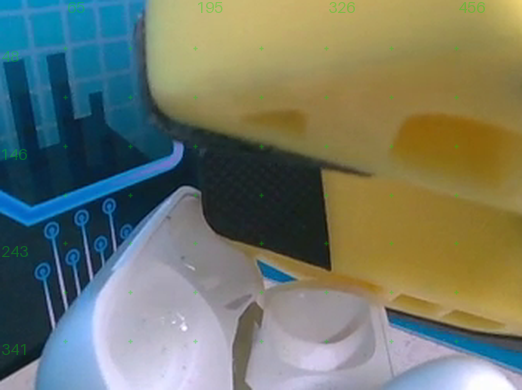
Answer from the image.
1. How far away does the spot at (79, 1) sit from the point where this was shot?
about 23.3 inches
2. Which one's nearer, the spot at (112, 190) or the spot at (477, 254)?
the spot at (477, 254)
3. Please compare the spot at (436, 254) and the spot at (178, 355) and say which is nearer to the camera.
the spot at (178, 355)
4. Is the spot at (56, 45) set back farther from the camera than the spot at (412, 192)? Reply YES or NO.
YES
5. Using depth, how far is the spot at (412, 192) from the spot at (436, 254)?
about 0.4 inches
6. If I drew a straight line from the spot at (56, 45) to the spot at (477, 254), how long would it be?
about 22.0 inches
